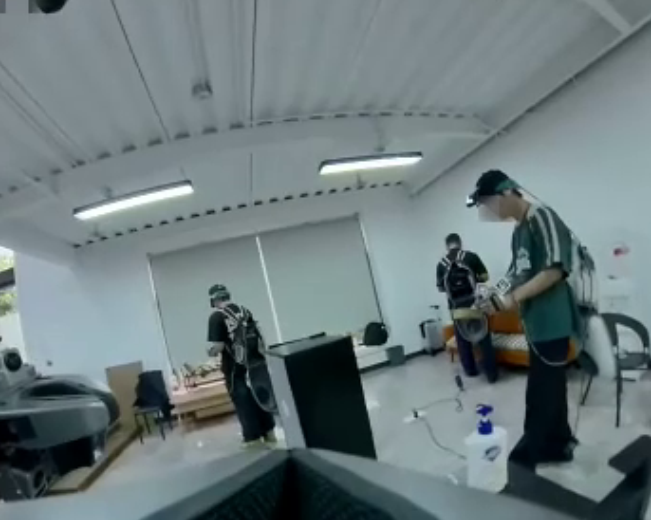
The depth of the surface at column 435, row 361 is 371.9 centimeters.
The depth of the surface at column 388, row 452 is 178.8 centimeters.
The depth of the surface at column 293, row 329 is 407.6 centimeters.
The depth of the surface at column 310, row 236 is 441.2 centimeters.
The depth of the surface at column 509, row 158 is 297.8 centimeters.
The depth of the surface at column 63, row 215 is 244.1 centimeters.
